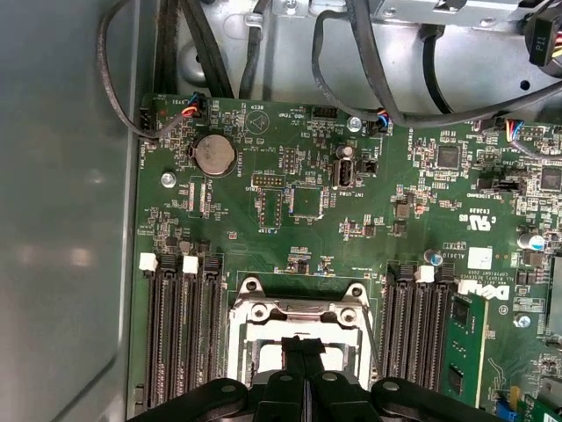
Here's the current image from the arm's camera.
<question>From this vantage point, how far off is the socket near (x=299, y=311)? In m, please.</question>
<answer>The estimated depth of the socket near (x=299, y=311) from the camera is 0.178 m.</answer>
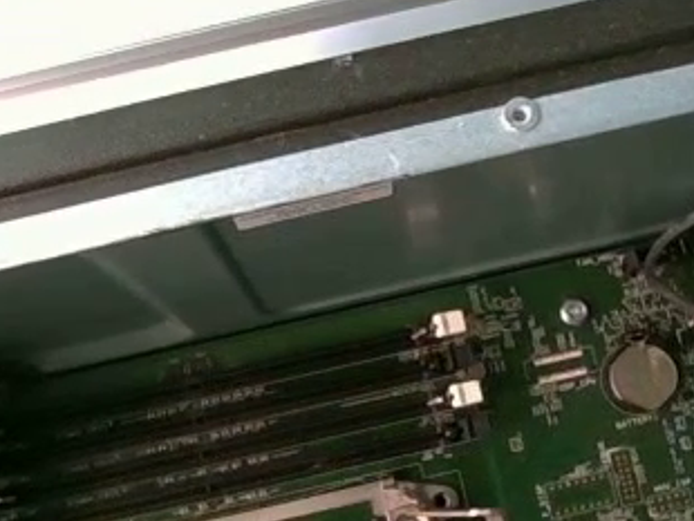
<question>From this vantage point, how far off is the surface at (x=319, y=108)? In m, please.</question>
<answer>The estimated depth of the surface at (x=319, y=108) from the camera is 0.126 m.</answer>
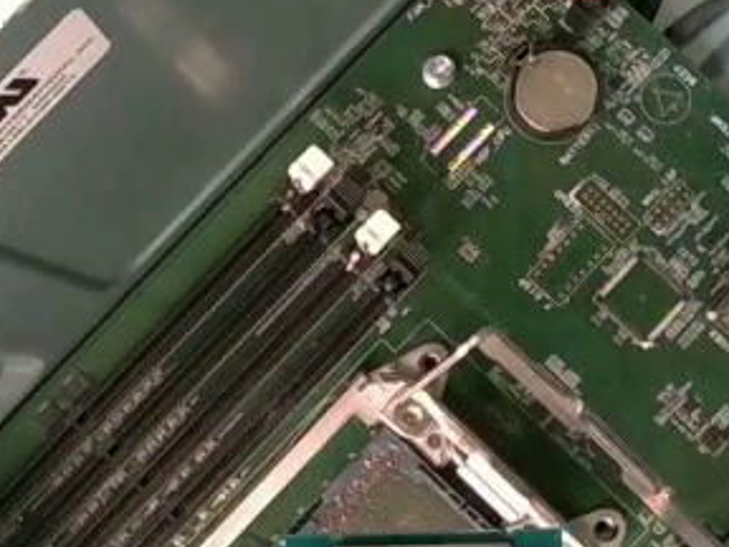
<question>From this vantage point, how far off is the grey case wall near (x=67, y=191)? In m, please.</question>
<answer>The estimated depth of the grey case wall near (x=67, y=191) from the camera is 0.167 m.</answer>
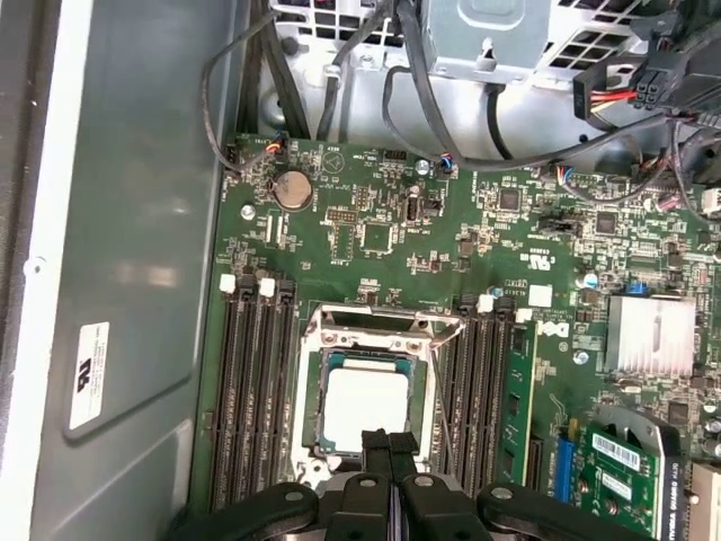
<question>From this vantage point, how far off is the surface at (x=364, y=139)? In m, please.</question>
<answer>The estimated depth of the surface at (x=364, y=139) from the camera is 0.268 m.</answer>
